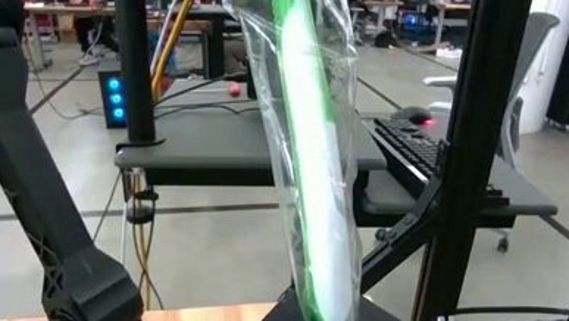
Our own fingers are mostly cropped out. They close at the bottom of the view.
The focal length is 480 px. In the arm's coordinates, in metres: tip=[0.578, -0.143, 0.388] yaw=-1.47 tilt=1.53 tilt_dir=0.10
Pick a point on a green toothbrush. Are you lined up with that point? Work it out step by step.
Green toothbrush: at (315, 181)
Spot straight below the gripper: (327, 312)
Error right in the picture ≈ -0.005 m
Error up in the picture ≈ -0.003 m
Picture right, in the arm's axes = (cos(yaw), sin(yaw)) = (cos(-1.47), sin(-1.47)) = (0.101, -0.995)
Picture up, in the arm's axes = (-sin(yaw), cos(yaw)) = (0.995, 0.101)
Move = error right * picture right + error up * picture up = -0.005 * (0.101, -0.995) + (-0.003) * (0.995, 0.101) = (-0.003, 0.005) m
Target = tip + move = (0.578, -0.143) + (-0.003, 0.005) = (0.575, -0.138) m
Distance to move = sqrt((-0.003)^2 + 0.005^2) = 0.006 m
Lined up (within 0.02 m)? 0.006 < 0.02, so yes
